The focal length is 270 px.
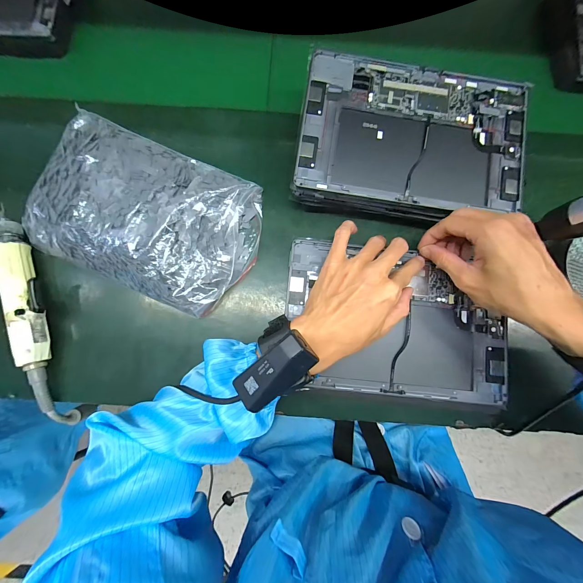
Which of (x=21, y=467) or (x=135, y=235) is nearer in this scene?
(x=135, y=235)

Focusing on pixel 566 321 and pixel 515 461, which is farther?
pixel 515 461

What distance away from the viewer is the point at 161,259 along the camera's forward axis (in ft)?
1.030

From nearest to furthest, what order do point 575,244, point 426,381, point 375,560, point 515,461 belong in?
point 375,560 < point 426,381 < point 575,244 < point 515,461

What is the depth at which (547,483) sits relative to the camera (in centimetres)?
107.3

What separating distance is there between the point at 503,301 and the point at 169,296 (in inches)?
13.57

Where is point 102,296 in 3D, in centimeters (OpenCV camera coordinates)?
(-23.1, 0.6, 33.1)

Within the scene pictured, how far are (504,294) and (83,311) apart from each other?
46.1 cm

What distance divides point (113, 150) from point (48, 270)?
0.174 meters

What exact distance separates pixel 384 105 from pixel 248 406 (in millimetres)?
350

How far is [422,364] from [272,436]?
1.008 feet

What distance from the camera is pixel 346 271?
10.53 inches

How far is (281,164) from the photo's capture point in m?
0.353

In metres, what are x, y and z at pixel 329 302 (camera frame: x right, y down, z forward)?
(0.037, 0.010, 0.263)

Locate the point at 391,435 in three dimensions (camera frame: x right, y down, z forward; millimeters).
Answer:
(168, 244, 457)

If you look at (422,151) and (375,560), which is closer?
(375,560)

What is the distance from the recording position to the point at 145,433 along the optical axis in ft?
0.756

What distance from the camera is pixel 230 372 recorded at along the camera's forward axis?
25.0cm

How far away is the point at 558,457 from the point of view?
1119mm

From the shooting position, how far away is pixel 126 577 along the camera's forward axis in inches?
6.60

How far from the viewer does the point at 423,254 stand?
1.020 feet

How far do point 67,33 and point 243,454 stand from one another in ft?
2.365

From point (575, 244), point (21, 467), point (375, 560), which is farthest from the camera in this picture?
point (21, 467)
